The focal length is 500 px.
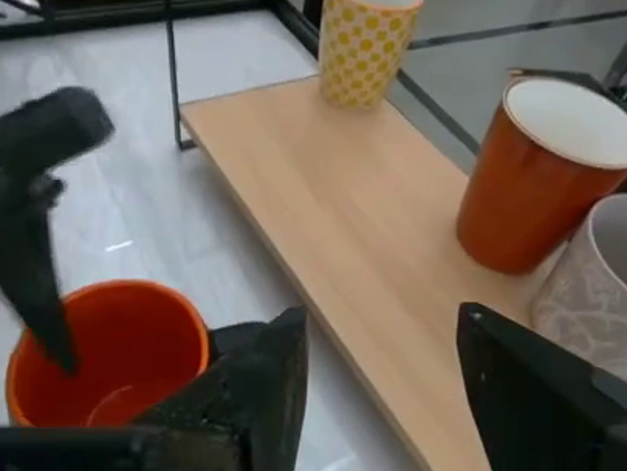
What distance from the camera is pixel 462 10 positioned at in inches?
108.21

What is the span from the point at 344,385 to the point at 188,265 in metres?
0.151

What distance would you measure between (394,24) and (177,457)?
418 mm

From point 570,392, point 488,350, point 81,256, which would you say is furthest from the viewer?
point 81,256

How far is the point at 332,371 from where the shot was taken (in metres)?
0.353

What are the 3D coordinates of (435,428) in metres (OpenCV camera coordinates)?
(0.072, 0.113, 0.289)

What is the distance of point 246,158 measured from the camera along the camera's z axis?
0.412m

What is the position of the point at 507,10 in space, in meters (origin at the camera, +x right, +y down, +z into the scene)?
(1.124, -1.306, 2.851)

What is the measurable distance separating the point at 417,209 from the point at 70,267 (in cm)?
27.0

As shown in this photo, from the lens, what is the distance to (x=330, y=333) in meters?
0.327

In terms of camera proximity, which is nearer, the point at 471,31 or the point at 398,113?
the point at 398,113

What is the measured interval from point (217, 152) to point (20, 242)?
0.790 ft

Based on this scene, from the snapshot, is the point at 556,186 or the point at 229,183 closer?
the point at 556,186

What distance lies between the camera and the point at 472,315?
0.097m

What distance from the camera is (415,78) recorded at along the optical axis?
7.275 ft

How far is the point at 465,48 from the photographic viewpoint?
2459mm

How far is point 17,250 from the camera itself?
0.598ft

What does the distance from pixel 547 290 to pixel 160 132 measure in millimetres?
369

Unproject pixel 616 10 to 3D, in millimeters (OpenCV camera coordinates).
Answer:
(1929, -1432, 3082)

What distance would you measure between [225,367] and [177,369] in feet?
0.761

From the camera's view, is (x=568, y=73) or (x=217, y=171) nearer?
(x=217, y=171)

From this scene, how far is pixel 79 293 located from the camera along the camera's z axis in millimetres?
244

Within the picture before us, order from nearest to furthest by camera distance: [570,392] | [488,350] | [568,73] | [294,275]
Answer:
[570,392] < [488,350] < [294,275] < [568,73]
